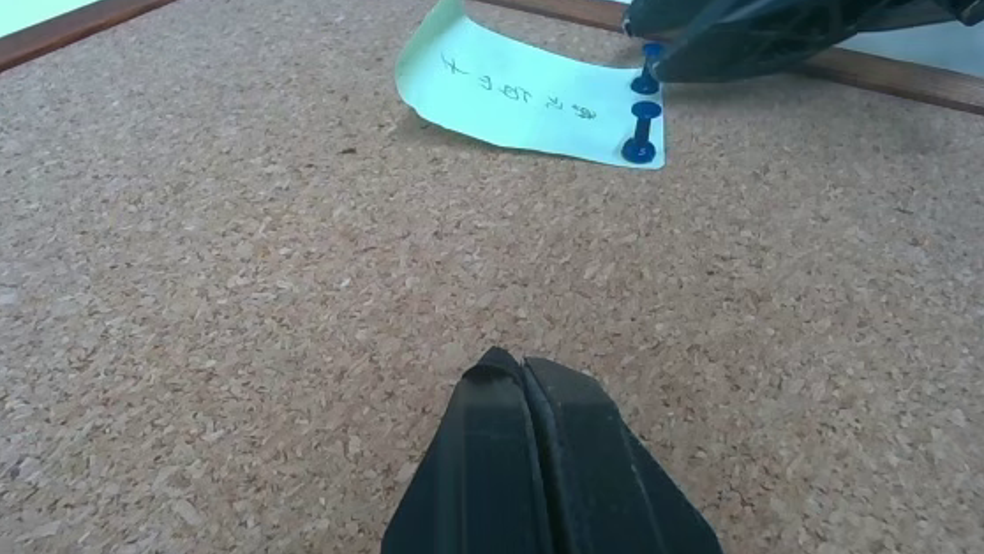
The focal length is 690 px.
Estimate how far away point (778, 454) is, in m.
0.114
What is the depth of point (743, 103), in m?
0.200
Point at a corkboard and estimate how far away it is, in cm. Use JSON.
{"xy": [205, 281], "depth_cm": 14.7}
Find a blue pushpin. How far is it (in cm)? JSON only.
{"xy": [641, 149], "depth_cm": 17.9}
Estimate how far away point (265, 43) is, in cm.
23.5
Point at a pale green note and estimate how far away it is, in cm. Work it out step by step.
Location: (475, 82)
Edges: (416, 32), (662, 163)
Span in pixels = sqrt((662 - 416)^2 + (163 - 32)^2) = 279 px
Actual span: about 7.6 cm
Distance from the camera = focal length * actual span / span in pixels = 690 * 7.6 / 279 = 18.8 cm
